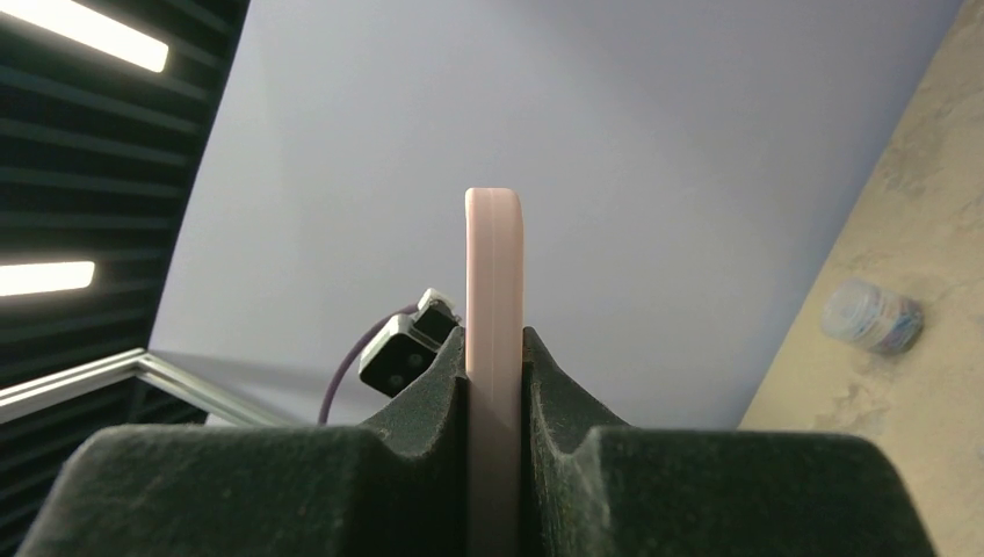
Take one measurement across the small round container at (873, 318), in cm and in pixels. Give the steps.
True span ≈ 5.3 cm
Edge pixels: (861, 347), (883, 289)
Apparent span = √((883 − 861)² + (347 − 289)²) = 62 px
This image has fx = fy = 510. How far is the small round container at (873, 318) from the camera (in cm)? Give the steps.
Depth = focal length × true span / apparent span = 510 × 5.3 / 62 = 43.6 cm
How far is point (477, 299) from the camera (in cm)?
10.6
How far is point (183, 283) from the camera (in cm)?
86.2
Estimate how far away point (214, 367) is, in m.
0.876
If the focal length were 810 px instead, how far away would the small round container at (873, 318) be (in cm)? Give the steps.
Depth = focal length × true span / apparent span = 810 × 5.3 / 62 = 69.2 cm
